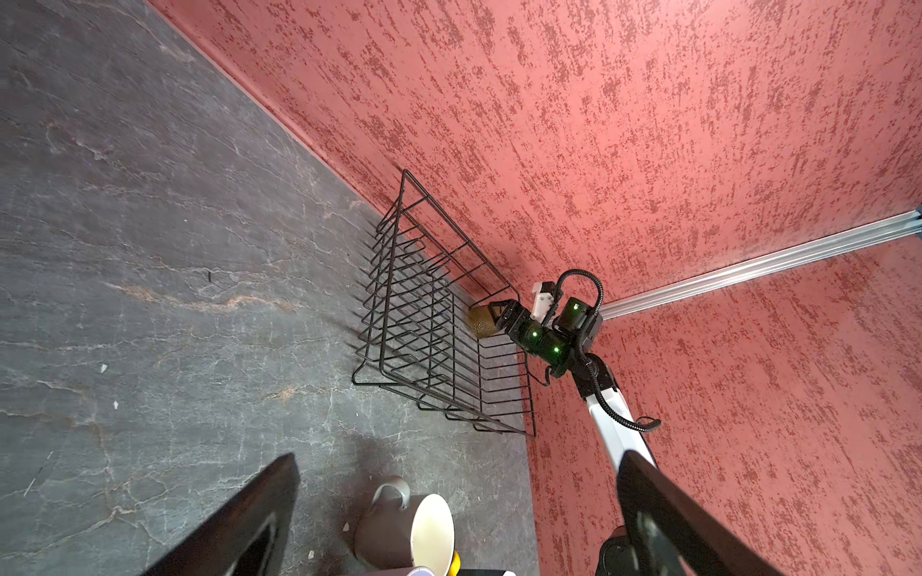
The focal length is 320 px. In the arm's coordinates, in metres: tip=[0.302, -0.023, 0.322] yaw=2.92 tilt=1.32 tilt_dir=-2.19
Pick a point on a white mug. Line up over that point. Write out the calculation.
White mug: at (405, 531)
Spot straight below the gripper: (91, 519)
Gap right in the picture ≈ 0.238 m
Gap up in the picture ≈ -0.006 m
Picture right, in the arm's axes = (cos(yaw), sin(yaw)) = (cos(2.92), sin(2.92)) = (-0.976, 0.220)
Picture up, in the arm's axes = (-sin(yaw), cos(yaw)) = (-0.220, -0.976)
Move = gap right * picture right + gap up * picture up = 0.238 * (-0.976, 0.220) + (-0.006) * (-0.220, -0.976) = (-0.231, 0.058) m
New position = tip + move = (0.302, -0.023) + (-0.231, 0.058) = (0.071, 0.035) m
Distance to move = sqrt((-0.231)^2 + 0.058^2) = 0.238 m
Lined up before the move (within 0.02 m)? 0.238 >= 0.02, so no
